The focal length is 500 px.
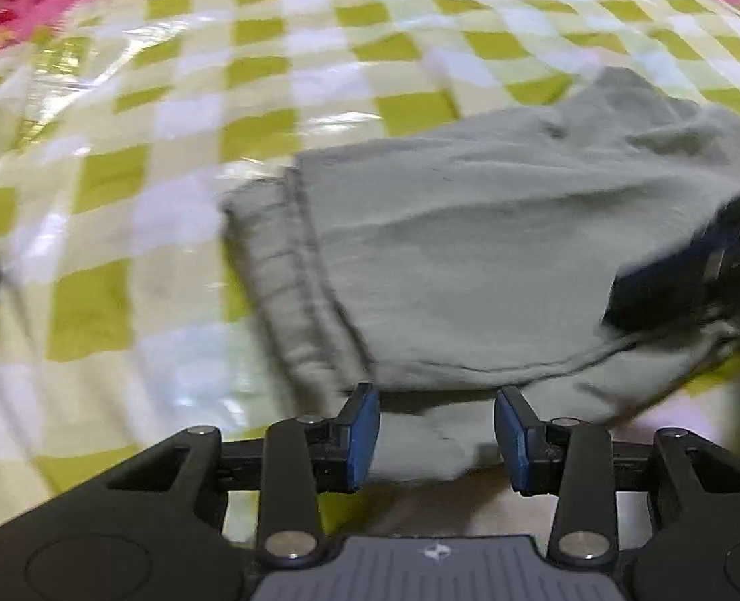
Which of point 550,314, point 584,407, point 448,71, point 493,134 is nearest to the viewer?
point 584,407

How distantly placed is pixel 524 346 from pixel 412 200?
87mm

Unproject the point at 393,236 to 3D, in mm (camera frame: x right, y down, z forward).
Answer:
(10, -28, 218)

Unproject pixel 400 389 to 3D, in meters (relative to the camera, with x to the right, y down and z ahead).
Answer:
(0.010, 0.031, 0.174)

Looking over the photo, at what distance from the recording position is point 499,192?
23.2cm

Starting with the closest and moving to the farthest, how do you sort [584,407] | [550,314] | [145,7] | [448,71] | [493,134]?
1. [584,407]
2. [550,314]
3. [493,134]
4. [448,71]
5. [145,7]

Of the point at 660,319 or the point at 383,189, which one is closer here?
the point at 660,319

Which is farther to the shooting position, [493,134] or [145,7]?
[145,7]

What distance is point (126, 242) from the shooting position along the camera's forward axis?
26.5cm

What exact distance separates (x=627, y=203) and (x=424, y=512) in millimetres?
186

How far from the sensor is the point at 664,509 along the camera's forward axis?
7.0cm

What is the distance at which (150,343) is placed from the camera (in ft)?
0.75

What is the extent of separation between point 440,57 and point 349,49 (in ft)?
0.27

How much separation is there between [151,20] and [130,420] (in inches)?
18.62

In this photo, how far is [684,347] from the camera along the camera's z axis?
18.1 cm

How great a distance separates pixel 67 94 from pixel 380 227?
0.39 metres

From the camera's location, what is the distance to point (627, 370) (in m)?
0.18

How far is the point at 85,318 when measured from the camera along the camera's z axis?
24.1 centimetres

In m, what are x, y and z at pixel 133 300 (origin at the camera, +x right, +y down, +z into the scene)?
(-0.125, 0.001, 0.244)

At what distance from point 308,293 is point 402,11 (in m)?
0.40

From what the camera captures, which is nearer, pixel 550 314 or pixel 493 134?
pixel 550 314

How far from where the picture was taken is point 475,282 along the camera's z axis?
0.21 meters

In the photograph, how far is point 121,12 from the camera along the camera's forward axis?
18.57 inches
